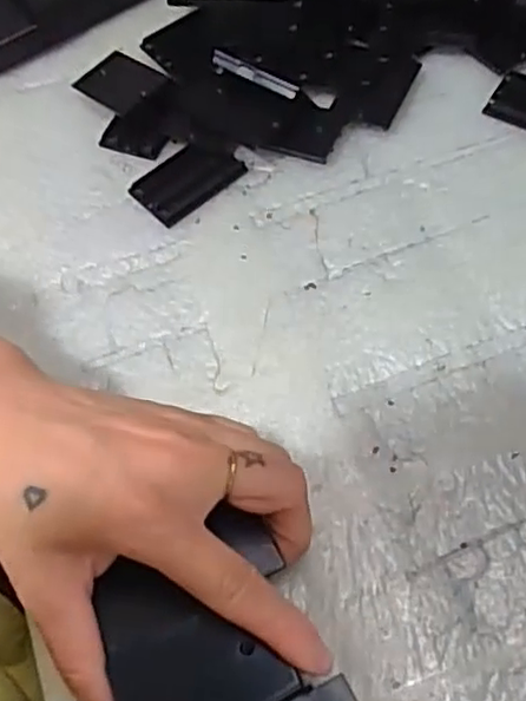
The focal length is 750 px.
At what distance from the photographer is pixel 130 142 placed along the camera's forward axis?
0.409m

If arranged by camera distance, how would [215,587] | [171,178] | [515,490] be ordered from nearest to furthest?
[215,587] → [515,490] → [171,178]

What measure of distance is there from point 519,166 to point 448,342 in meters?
0.116

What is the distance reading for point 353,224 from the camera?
1.218 feet

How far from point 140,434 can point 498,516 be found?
145 millimetres

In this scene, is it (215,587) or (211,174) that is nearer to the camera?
(215,587)

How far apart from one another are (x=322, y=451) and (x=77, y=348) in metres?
0.125

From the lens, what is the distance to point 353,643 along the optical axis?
0.925 feet

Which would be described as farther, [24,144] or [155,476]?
[24,144]

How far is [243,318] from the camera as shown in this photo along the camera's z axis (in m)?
0.351

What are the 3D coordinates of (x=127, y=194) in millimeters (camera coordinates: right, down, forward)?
(-72, -84, 395)

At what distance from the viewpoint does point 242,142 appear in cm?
39.7

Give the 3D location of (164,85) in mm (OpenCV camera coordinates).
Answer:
(-54, -146, 404)

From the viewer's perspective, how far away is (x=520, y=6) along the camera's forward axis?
419 mm

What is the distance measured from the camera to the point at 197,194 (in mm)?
387

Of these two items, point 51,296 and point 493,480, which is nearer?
point 493,480

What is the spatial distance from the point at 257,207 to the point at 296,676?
0.228 meters

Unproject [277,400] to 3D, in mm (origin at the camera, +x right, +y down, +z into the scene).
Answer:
(7, 22, 334)

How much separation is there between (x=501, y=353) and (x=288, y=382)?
0.097 meters

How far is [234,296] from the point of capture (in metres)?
0.359

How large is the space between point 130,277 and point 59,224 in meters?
0.054

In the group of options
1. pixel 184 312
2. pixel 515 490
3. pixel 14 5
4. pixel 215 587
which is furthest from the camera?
pixel 14 5

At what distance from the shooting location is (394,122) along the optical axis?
1.325 ft
